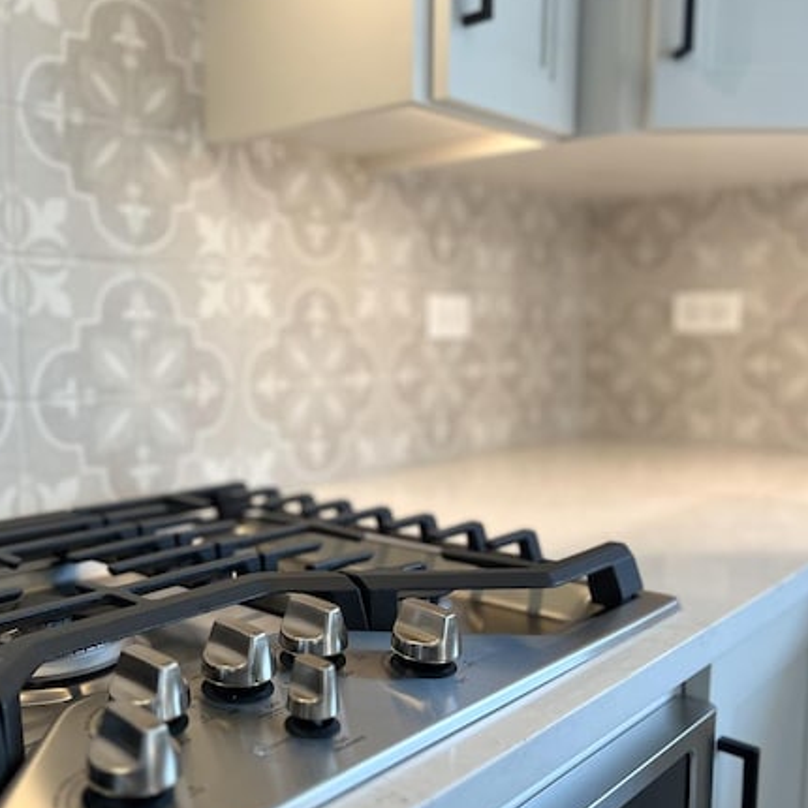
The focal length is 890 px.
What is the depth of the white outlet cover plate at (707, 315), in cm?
176.4
